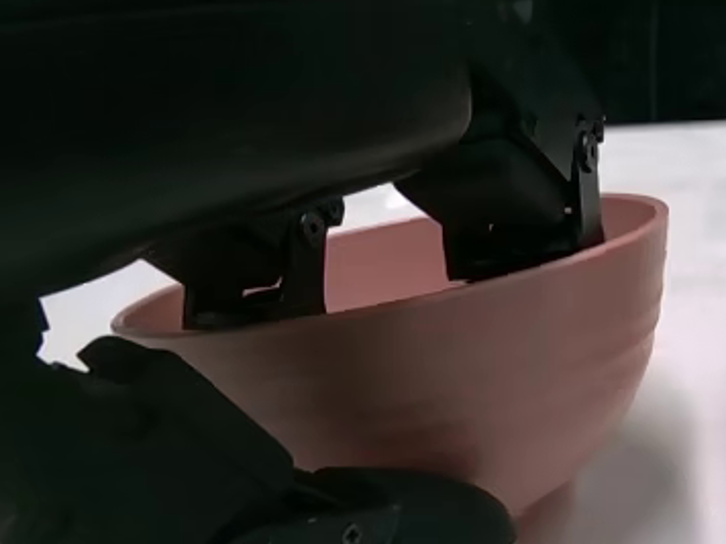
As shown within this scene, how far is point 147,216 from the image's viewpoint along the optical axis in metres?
0.07

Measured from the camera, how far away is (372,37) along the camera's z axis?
0.08 meters

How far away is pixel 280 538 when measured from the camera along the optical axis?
97 mm

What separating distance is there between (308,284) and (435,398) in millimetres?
34

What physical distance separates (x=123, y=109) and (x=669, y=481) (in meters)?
0.17

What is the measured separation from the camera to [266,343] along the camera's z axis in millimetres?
124

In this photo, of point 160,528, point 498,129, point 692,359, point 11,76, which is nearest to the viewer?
point 11,76

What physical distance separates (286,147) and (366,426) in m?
0.06

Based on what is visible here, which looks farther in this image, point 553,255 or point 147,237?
point 553,255

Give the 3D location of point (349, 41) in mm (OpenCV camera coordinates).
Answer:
(-1, -21, 79)

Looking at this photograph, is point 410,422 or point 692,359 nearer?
point 410,422

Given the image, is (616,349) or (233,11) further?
(616,349)

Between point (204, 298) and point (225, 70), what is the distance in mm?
76

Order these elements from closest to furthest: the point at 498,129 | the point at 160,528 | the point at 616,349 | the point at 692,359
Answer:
the point at 160,528 → the point at 498,129 → the point at 616,349 → the point at 692,359

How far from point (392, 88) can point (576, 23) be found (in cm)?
62.8

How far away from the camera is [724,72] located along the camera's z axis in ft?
2.12

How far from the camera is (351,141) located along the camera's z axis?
79mm

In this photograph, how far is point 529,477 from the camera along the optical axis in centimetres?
13.8

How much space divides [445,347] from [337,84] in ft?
0.18

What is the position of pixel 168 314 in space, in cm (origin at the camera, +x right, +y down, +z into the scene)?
(-4.1, 1.0, 18.1)

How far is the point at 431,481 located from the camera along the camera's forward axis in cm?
11.9

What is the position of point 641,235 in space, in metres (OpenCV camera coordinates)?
(0.048, -0.007, 0.137)

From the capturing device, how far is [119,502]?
86mm
